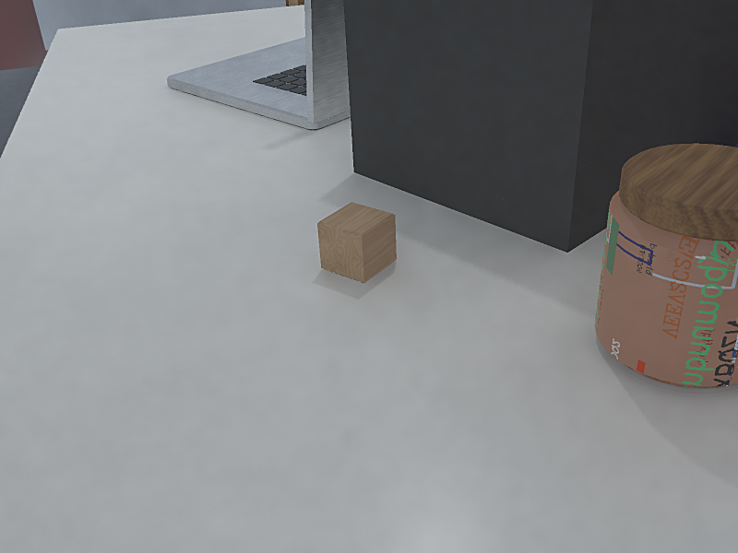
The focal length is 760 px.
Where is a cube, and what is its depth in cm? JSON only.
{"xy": [357, 241], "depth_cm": 45.1}
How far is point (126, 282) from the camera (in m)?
0.479
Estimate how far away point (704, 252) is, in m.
0.326
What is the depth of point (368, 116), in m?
0.573
